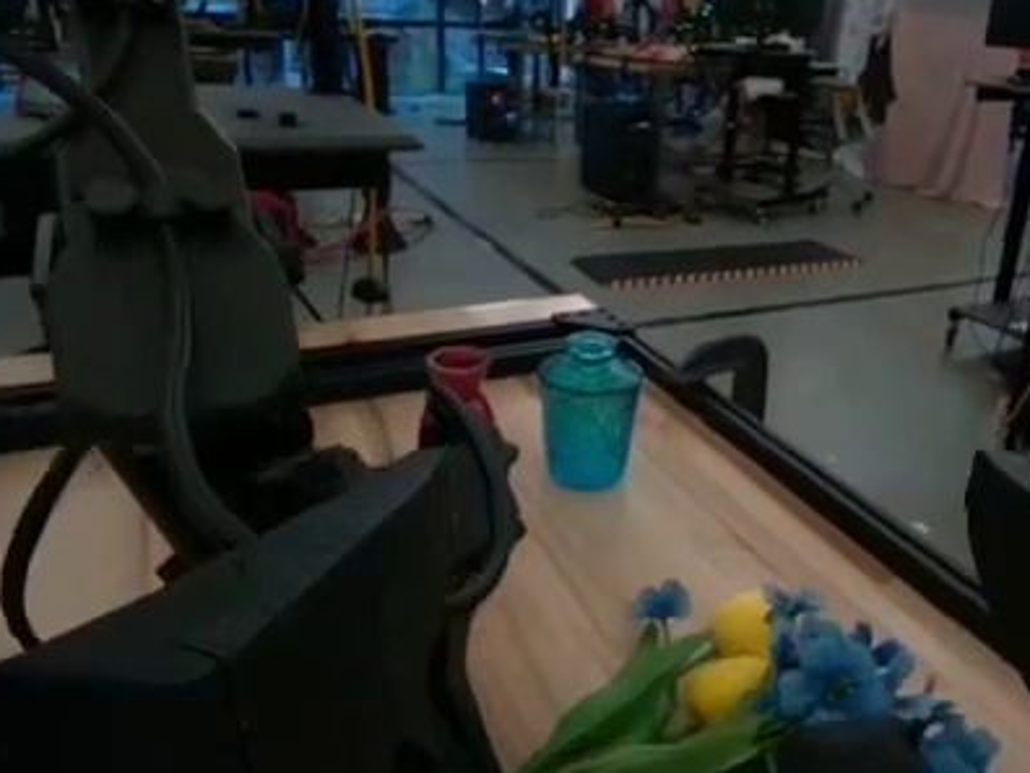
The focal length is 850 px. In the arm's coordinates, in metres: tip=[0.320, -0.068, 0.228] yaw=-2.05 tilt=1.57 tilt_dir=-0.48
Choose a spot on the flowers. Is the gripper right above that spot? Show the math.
Flowers: pixel (763, 680)
Spot straight below the gripper: below the picture
Offset right in the picture ≈ 0.050 m
Offset up in the picture ≈ 0.188 m
Picture right, in the arm's axes = (cos(yaw), sin(yaw)) = (cos(-2.05), sin(-2.05)) = (-0.461, -0.887)
Picture up, in the arm's axes = (-sin(yaw), cos(yaw)) = (0.887, -0.461)
Move = offset right * picture right + offset up * picture up = 0.050 * (-0.461, -0.887) + 0.188 * (0.887, -0.461) = (0.144, -0.131) m
Target = tip + move = (0.320, -0.068) + (0.144, -0.131) = (0.464, -0.199) m
Distance to move = sqrt(0.144^2 + (-0.131)^2) = 0.195 m
Lined up (within 0.02 m)? 0.195 >= 0.02, so no
